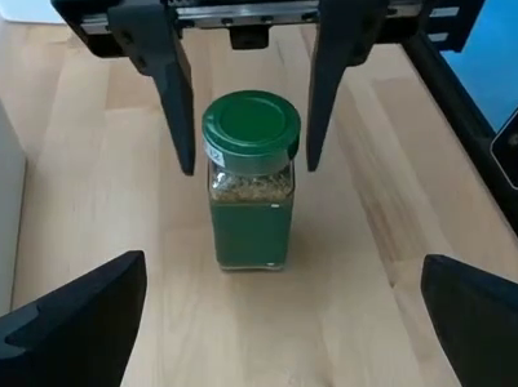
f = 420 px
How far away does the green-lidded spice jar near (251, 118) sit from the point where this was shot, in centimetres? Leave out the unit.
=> 18.8
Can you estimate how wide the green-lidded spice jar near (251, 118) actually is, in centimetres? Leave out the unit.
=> 4.0
